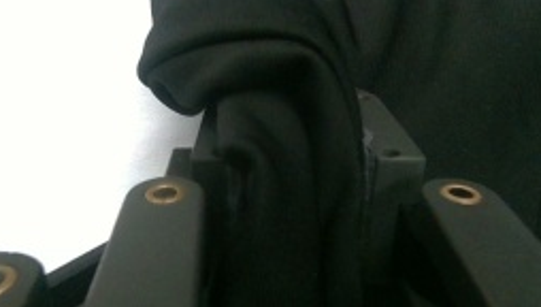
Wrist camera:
<question>From the camera, how far is the black garment @ (275, 195)? No need to be exact.</question>
<answer>8 centimeters</answer>
<question>How far back from the lens is point (405, 205)? No need to be exact.</question>
<answer>9 centimeters</answer>
<question>Estimate the distance between the camera and point (410, 26). No need to be exact.</question>
<answer>17 centimeters</answer>
<question>Please compare point (64, 301) and point (260, 15) and say which is nearer to the camera.</question>
<answer>point (64, 301)</answer>
<question>What distance is point (437, 246) from the camera at? No need to be exact.</question>
<answer>7 centimeters</answer>
